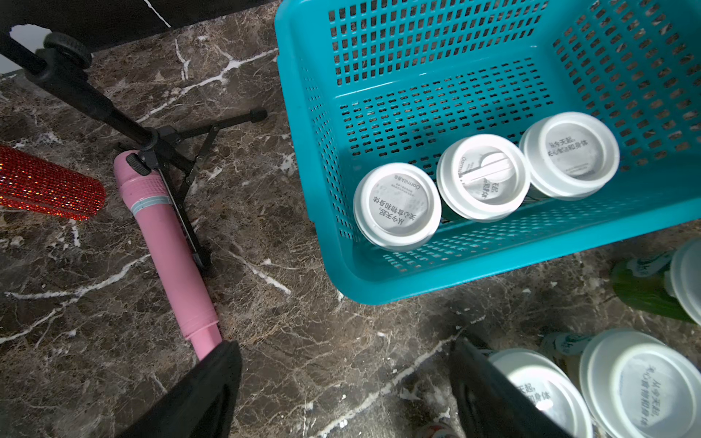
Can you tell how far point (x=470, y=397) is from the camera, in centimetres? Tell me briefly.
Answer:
Point (x=470, y=397) has a depth from the camera of 8.1 centimetres.
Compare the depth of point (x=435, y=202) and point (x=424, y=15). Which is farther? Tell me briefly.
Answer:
Of point (x=435, y=202) and point (x=424, y=15), the one with the larger depth is point (x=424, y=15).
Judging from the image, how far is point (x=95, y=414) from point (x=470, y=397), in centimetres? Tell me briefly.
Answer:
The distance separating point (x=95, y=414) and point (x=470, y=397) is roughly 36.0 centimetres.
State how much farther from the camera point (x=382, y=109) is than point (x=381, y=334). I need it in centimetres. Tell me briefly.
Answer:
From the camera, point (x=382, y=109) is more distant than point (x=381, y=334) by 5.6 centimetres.
